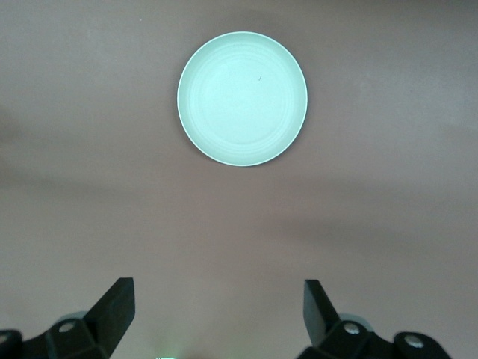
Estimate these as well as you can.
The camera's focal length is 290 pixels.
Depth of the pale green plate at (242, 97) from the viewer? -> approx. 52.1 centimeters
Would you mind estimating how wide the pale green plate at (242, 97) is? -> approx. 22.9 centimeters
